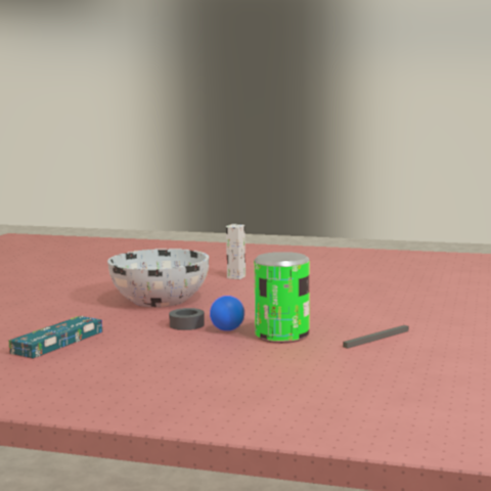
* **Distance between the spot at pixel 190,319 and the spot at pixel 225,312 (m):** 0.06 m
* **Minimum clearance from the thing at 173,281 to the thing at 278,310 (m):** 0.16 m
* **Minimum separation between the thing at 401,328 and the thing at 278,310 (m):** 0.06 m
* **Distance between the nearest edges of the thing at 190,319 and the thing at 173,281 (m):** 0.06 m
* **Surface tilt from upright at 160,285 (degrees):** 19 deg
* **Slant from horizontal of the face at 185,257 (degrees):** 84 deg
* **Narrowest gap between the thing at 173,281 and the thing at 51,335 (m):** 0.10 m
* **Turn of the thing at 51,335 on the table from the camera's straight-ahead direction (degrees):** 33 deg
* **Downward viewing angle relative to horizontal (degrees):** 11 deg
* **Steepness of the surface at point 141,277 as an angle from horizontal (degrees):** 83 deg
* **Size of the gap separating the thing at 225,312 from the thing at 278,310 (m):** 0.02 m
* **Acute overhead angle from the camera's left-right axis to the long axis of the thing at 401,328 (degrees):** 35 deg
